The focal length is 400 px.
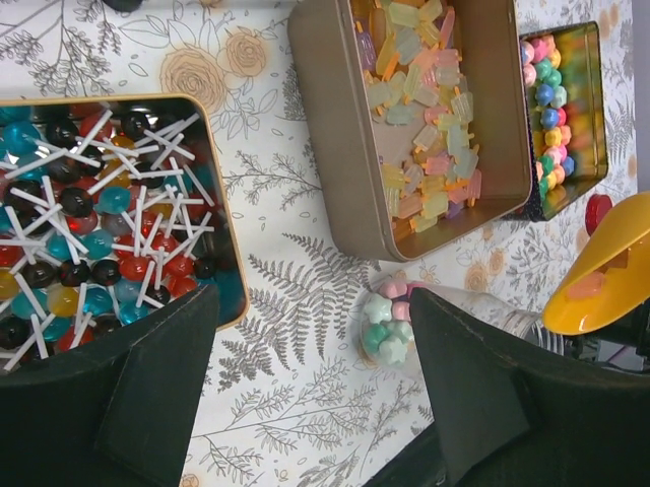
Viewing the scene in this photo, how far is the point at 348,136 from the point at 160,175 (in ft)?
0.38

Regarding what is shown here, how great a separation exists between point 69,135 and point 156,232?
0.06m

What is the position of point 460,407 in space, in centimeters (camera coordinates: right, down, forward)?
(3.5, 4.0, 9.8)

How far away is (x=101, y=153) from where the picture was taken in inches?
7.56

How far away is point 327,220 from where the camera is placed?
29.4 centimetres

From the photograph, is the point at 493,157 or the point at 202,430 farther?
the point at 493,157

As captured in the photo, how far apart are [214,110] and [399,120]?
0.501ft

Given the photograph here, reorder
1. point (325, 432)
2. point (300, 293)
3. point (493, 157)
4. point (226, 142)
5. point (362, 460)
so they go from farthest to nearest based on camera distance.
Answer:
1. point (493, 157)
2. point (362, 460)
3. point (325, 432)
4. point (300, 293)
5. point (226, 142)

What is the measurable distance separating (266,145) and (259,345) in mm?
133

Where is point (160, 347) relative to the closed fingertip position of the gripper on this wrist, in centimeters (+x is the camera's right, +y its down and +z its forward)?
(-3.7, 0.7, -5.2)

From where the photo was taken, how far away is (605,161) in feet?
1.50

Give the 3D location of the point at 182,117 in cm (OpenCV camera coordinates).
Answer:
(-6.9, -6.7, 20.4)

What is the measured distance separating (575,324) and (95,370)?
10.09 inches

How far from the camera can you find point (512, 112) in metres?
0.34

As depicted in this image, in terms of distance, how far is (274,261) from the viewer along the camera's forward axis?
27.1 centimetres

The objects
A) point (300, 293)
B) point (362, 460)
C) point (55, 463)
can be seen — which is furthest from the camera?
point (362, 460)

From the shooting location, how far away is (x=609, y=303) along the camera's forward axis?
0.24 meters

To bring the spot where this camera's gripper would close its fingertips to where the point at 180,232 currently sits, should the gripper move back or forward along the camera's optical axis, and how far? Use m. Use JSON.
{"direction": "forward", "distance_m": 0.069}

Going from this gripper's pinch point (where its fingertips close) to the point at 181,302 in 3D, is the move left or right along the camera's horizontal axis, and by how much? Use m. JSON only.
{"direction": "left", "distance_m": 0.040}

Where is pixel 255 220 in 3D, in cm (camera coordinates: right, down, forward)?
(-4.0, -1.7, 26.0)

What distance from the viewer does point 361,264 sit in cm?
31.7

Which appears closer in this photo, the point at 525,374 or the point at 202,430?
the point at 525,374

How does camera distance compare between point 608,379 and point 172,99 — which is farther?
point 172,99

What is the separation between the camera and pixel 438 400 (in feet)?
0.38

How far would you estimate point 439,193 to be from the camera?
13.70 inches

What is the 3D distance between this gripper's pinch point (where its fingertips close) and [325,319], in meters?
0.15
